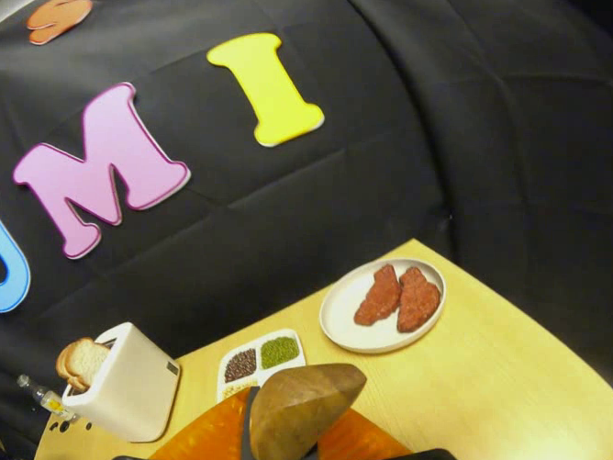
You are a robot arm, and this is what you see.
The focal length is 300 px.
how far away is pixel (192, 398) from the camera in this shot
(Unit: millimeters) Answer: Around 408 mm.
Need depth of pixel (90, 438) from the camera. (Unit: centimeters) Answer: 34.0 cm, roughly.
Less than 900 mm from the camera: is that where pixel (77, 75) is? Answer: Yes.
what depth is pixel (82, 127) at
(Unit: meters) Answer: It's roughly 0.459 m from the lens.
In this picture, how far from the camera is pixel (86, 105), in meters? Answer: 0.450 m or so.
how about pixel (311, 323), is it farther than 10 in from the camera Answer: Yes.
